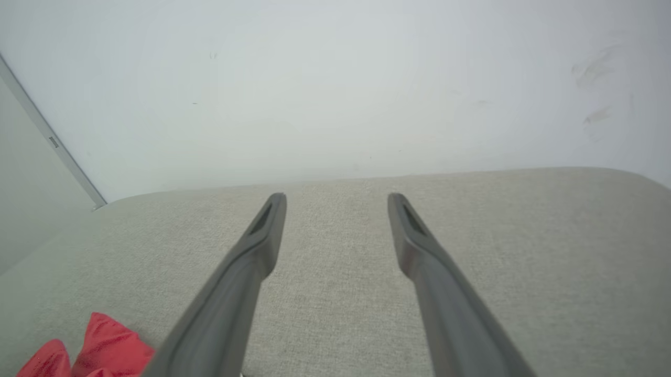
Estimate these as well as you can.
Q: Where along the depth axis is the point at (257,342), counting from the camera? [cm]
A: Looks like 22.8 cm.
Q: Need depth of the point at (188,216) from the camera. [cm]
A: Somewhere near 45.5 cm.
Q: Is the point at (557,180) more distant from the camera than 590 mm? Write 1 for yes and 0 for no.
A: 0
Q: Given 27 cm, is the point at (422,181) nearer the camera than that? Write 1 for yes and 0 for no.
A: 0
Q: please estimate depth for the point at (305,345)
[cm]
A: It's roughly 21.9 cm from the lens.
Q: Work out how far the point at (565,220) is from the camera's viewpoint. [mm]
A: Close to 285 mm.
